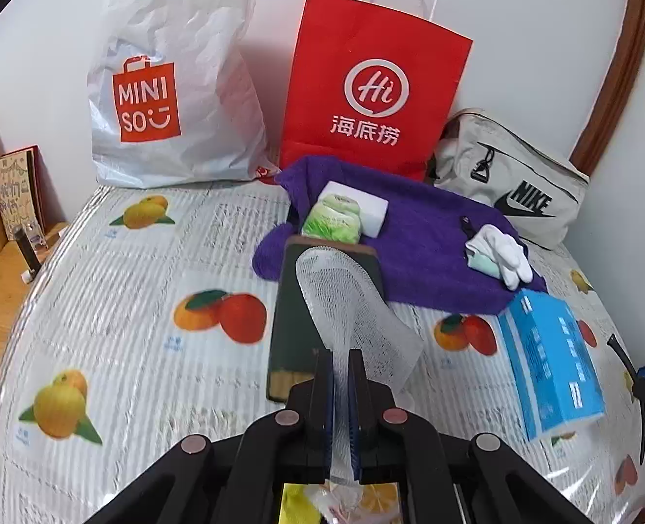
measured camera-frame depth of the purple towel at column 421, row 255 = 35.7cm
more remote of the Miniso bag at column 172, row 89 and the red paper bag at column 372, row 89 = The red paper bag
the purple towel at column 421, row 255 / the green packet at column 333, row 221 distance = 12.3cm
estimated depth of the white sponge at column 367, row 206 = 35.0cm
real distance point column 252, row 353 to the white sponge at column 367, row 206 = 21.4cm
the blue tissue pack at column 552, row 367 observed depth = 20.4cm
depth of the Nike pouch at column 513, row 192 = 42.4cm
